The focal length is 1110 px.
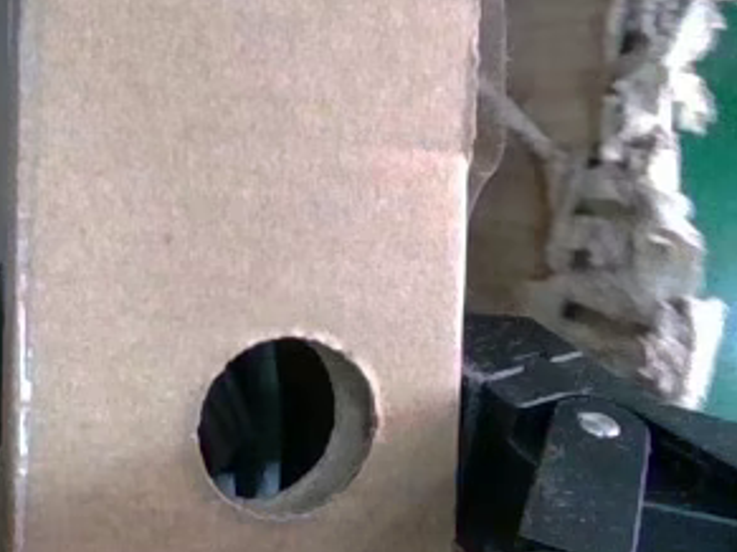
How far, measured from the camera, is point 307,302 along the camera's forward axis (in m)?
0.121

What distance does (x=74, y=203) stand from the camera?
0.369 ft

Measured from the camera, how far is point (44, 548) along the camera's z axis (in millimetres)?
112

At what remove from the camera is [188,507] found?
0.118 metres

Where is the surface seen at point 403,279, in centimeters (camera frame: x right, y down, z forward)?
(0.3, 0.0, 12.5)

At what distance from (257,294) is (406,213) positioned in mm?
19

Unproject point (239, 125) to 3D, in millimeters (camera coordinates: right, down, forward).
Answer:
(-14, -16, 118)

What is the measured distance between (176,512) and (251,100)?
45 mm

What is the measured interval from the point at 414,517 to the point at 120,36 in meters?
0.061

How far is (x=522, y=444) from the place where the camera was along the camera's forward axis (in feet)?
0.406

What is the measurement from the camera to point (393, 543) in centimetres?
12.6

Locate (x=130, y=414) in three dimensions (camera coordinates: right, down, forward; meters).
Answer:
(-0.025, 0.015, 0.115)

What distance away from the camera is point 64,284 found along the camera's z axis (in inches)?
4.42

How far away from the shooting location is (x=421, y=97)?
0.410ft

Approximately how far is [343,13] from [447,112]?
0.052ft

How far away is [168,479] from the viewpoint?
117 millimetres
